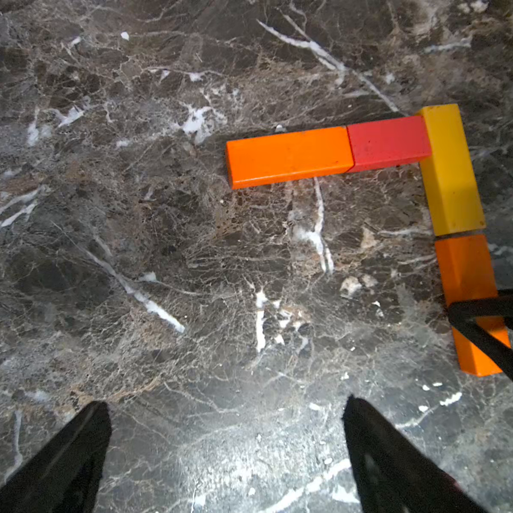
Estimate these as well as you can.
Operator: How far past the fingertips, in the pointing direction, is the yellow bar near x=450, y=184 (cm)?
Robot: approx. 14.4 cm
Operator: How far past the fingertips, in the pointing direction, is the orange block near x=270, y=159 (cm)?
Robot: approx. 14.4 cm
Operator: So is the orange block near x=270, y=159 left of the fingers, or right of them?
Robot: right
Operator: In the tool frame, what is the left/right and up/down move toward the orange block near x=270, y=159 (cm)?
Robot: right by 3.4 cm, up by 5.0 cm
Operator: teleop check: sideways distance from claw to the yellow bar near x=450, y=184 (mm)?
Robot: right by 166 mm
